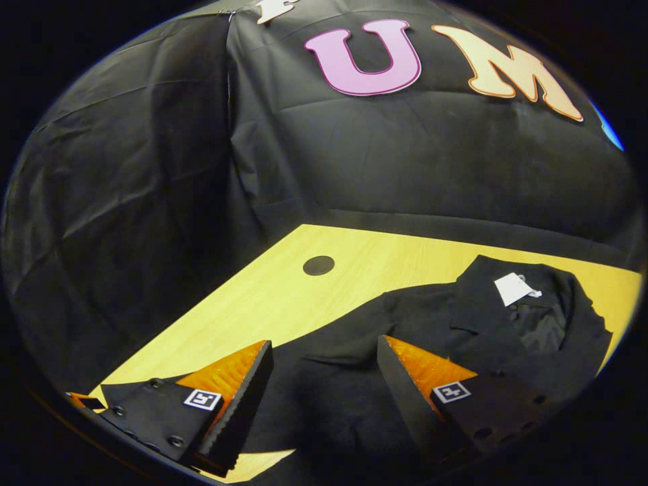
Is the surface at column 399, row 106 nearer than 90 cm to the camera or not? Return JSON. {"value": true}
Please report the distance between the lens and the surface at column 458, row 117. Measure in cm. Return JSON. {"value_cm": 37.8}
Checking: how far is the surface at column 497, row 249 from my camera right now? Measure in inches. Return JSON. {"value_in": 15.0}
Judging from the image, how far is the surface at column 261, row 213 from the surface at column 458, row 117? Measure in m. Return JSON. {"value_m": 0.731}
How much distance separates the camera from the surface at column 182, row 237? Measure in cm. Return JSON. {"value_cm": 68.7}
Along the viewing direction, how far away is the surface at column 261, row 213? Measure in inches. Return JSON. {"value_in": 31.6}
